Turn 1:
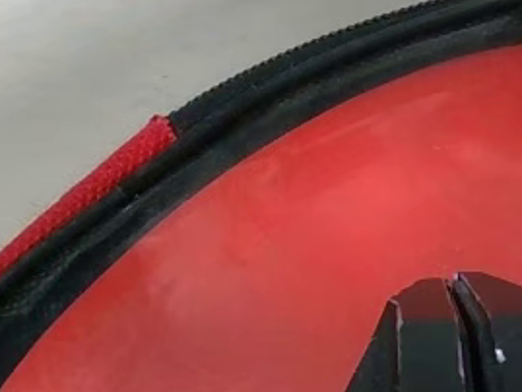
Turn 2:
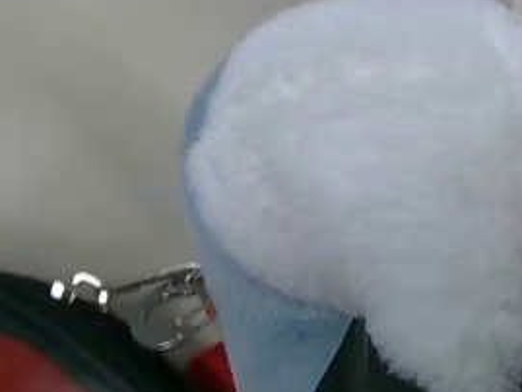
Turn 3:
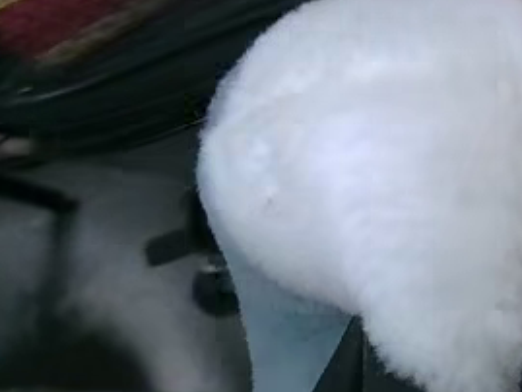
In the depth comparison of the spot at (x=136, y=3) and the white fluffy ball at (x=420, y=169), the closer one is the white fluffy ball at (x=420, y=169).
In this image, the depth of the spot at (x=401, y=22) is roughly 8 centimetres.
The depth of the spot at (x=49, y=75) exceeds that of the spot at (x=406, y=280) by 13 centimetres.
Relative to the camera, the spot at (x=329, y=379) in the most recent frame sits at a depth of 7 centimetres.
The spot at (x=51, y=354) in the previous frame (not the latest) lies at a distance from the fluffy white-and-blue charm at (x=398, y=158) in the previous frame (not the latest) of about 11 centimetres.
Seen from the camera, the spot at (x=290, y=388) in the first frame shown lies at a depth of 10 centimetres.
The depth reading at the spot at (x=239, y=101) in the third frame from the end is 13 centimetres.
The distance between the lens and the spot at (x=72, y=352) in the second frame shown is 16 centimetres.
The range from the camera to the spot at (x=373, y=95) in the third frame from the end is 13 centimetres.
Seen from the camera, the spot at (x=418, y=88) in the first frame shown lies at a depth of 12 centimetres.
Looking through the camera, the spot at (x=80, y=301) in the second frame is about 16 centimetres away.
